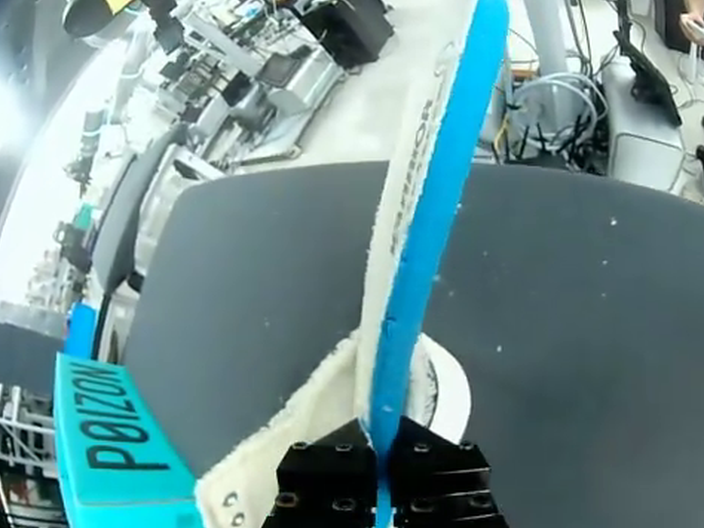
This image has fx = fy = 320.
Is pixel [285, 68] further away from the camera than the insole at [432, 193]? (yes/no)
Yes
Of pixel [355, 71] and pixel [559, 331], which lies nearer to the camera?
pixel [559, 331]
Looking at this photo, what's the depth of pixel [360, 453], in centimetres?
7.4
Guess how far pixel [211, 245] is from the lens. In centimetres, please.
38.7
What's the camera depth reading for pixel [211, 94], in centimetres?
292.6
